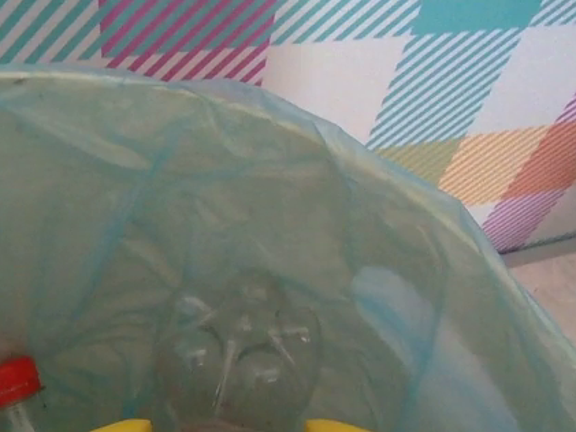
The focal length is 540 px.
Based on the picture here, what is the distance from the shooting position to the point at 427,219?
0.507ft

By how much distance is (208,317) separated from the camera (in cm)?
20.3

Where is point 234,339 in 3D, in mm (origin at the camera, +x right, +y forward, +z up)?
(-20, 202, -47)

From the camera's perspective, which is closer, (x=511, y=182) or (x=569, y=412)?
(x=569, y=412)

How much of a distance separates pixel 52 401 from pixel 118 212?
0.130 metres

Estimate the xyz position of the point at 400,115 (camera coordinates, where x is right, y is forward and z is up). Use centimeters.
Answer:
(7.4, 37.4, 6.7)

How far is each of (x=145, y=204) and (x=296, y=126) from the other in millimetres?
70

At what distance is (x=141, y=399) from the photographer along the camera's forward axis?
28.3 cm

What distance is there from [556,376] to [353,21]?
22.1cm

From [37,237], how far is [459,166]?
1.126 feet

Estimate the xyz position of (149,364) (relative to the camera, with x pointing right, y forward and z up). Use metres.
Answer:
(-0.072, 0.271, -0.077)

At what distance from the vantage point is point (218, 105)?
0.170m

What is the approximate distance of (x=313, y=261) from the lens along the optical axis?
19.2 cm

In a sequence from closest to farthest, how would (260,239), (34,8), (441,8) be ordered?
(260,239)
(34,8)
(441,8)

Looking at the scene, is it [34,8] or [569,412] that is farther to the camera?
[34,8]

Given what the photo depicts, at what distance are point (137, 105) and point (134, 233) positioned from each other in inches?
2.35

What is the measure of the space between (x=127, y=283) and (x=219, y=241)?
55 mm

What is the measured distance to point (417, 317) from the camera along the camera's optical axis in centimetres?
16.7

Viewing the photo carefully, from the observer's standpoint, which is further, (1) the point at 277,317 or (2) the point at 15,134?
(1) the point at 277,317

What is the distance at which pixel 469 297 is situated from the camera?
0.150m

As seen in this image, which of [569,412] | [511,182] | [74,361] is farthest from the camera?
[511,182]

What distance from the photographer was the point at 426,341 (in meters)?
0.166

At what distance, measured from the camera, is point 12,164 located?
0.177m
